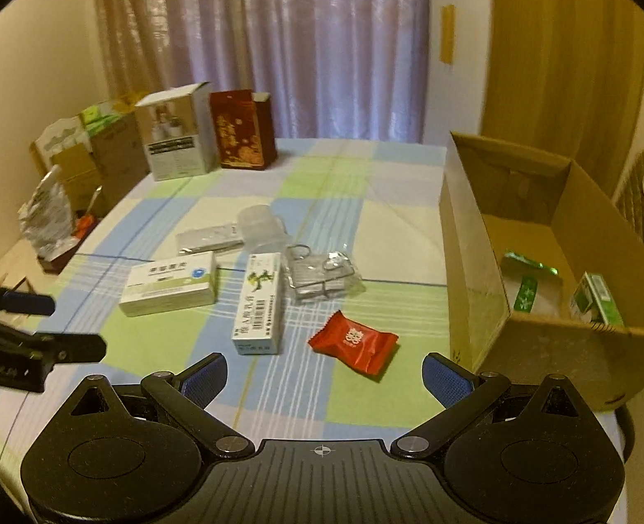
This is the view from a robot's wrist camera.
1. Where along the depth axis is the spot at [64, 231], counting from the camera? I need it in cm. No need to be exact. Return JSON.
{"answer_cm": 88}
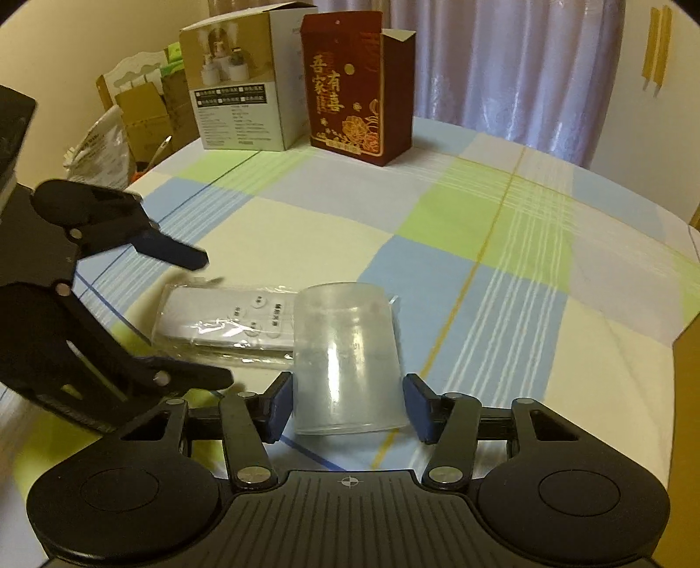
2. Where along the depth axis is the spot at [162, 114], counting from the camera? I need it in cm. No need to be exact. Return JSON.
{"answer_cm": 76}
